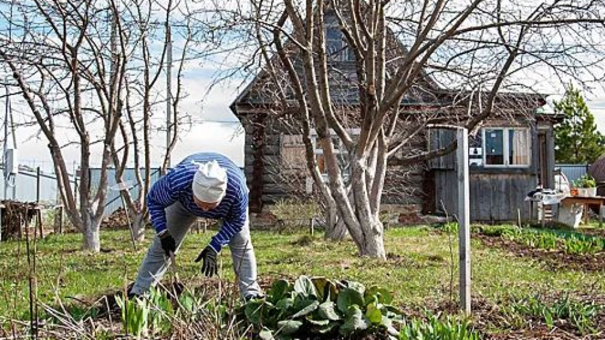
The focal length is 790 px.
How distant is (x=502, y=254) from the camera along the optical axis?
36.8 ft

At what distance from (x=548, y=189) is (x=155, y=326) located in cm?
1708

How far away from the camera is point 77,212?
12.6 m

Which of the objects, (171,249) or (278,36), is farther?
(278,36)

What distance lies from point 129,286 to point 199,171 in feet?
6.12

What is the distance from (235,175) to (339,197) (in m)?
4.68

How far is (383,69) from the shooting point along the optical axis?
1040 centimetres

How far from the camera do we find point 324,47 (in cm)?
1011

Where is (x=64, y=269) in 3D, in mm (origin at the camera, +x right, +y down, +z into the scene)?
(-2718, 1144, 8977)

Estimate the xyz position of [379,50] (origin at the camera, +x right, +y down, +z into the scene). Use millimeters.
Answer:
(1004, -1558, 10227)

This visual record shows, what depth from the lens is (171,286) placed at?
3.98 meters

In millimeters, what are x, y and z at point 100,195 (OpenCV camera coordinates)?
(-3196, 402, 12453)

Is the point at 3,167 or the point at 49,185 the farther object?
the point at 49,185

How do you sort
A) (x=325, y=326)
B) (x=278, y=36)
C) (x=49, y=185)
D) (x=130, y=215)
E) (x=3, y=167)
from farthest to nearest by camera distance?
(x=49, y=185) → (x=3, y=167) → (x=130, y=215) → (x=278, y=36) → (x=325, y=326)

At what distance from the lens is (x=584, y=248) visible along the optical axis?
1137 centimetres

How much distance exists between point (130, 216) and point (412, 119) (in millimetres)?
8000

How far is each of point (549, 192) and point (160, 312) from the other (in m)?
17.1

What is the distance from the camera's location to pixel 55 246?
13117mm

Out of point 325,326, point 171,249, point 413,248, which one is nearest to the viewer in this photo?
point 325,326

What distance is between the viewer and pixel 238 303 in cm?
488

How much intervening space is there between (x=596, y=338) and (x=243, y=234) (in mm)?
2589

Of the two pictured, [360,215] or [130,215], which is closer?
[360,215]

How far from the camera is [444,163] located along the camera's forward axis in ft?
68.6
